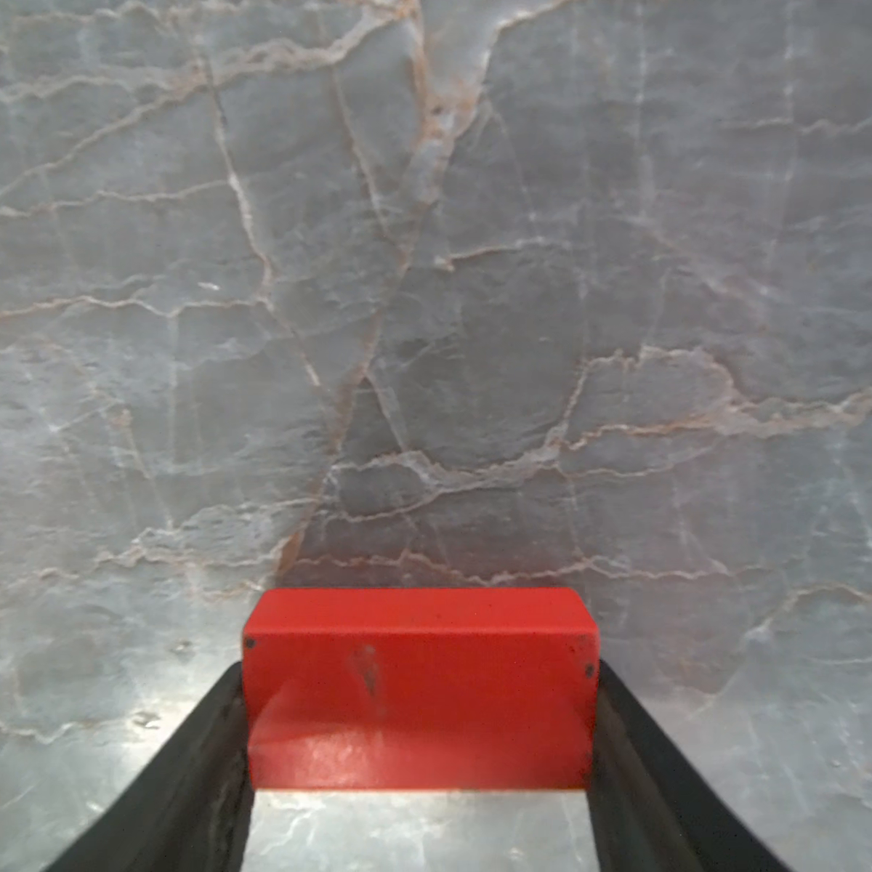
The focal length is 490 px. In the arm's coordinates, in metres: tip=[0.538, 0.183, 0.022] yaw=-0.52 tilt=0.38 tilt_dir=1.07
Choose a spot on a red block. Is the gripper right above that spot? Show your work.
Red block: at (421, 688)
Going straight down, the gripper lands at: (425, 701)
Gap right in the image ≈ 0.000 m
Gap up in the image ≈ 0.010 m
Image right, in the arm's axes = (cos(yaw), sin(yaw)) = (cos(-0.52), sin(-0.52)) = (0.868, -0.497)
Image up, in the arm's axes = (-sin(yaw), cos(yaw)) = (0.497, 0.868)
Move = gap right * image right + gap up * image up = 0.000 * (0.868, -0.497) + 0.010 * (0.497, 0.868) = (0.005, 0.009) m
Goal = tip + move = (0.538, 0.183) + (0.005, 0.009) = (0.543, 0.192) m
Length of the move = sqrt(0.005^2 + 0.009^2) = 0.010 m
Lined up (within 0.02 m)? 0.010 < 0.02, so yes
